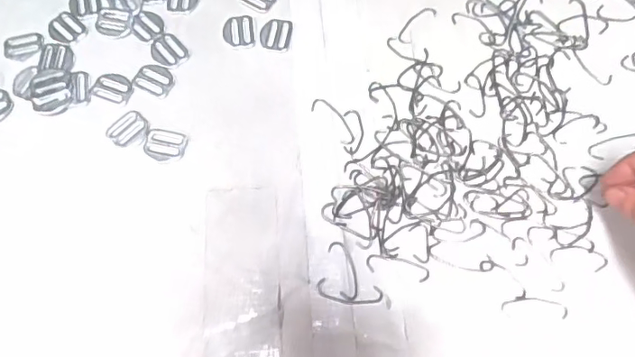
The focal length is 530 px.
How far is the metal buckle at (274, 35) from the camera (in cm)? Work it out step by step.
Edge pixels: (259, 34), (291, 34)
Physical size ≈ 2.4 cm
Size in pixels = 291 - 259 = 32 px
Distance = focal length * physical size / size in pixels = 530 * 2.4 / 32 = 39.8 cm
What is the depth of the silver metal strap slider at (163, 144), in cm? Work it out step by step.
Edge pixels: (143, 144), (187, 144)
Physical size ≈ 3.0 cm
Size in pixels = 187 - 143 = 44 px
Distance = focal length * physical size / size in pixels = 530 * 3.0 / 44 = 36.1 cm
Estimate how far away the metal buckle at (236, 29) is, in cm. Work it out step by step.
Edge pixels: (222, 31), (254, 31)
Physical size ≈ 2.4 cm
Size in pixels = 254 - 222 = 32 px
Distance = focal length * physical size / size in pixels = 530 * 2.4 / 32 = 39.8 cm
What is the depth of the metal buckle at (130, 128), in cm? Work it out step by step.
Edge pixels: (112, 141), (143, 117)
Physical size ≈ 2.8 cm
Size in pixels = sqrt((143 - 112)^2 + (141 - 117)^2) = 39 px
Distance = focal length * physical size / size in pixels = 530 * 2.8 / 39 = 38.1 cm
